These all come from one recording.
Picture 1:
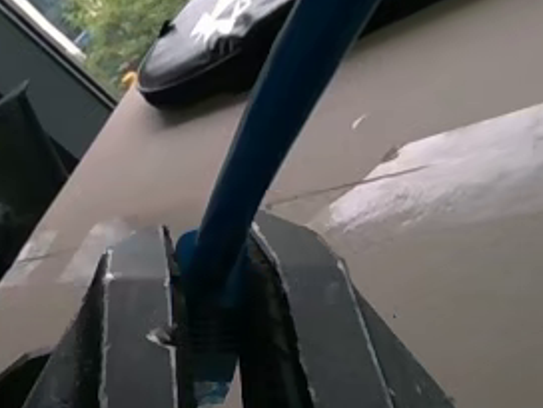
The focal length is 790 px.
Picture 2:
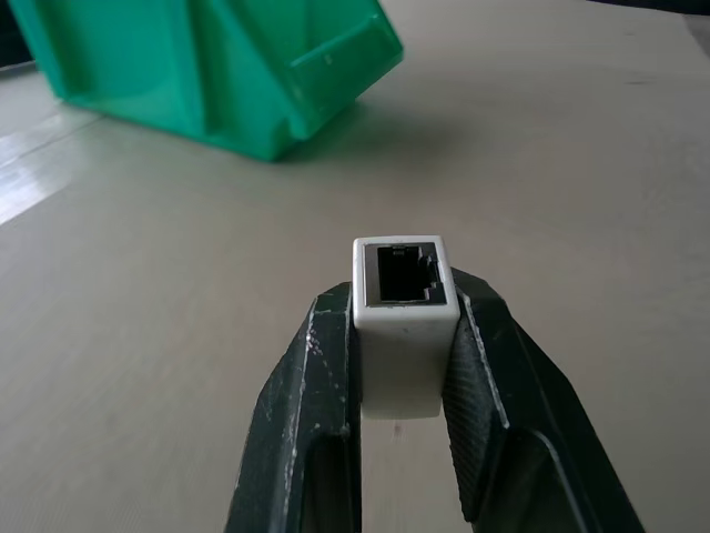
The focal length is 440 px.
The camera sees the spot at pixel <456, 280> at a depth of 3 inches.
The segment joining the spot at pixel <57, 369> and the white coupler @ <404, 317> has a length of 4 inches.
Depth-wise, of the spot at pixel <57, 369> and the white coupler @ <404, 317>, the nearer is the white coupler @ <404, 317>.
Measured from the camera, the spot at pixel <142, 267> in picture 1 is 3 inches away.
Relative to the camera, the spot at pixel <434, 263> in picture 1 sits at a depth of 13 inches.
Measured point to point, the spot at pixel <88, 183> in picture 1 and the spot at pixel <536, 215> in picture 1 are 20 inches apart.
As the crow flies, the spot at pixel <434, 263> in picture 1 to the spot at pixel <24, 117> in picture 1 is 32 inches.
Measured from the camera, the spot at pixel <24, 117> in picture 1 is 40 inches away.
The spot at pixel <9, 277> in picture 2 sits 6 inches from the camera.
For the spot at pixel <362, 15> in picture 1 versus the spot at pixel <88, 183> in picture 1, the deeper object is the spot at pixel <88, 183> in picture 1.
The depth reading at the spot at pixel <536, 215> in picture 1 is 12 inches.
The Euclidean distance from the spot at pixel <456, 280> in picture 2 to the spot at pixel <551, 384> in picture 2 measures 1 inch.
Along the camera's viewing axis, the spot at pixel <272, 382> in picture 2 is 3 inches out.
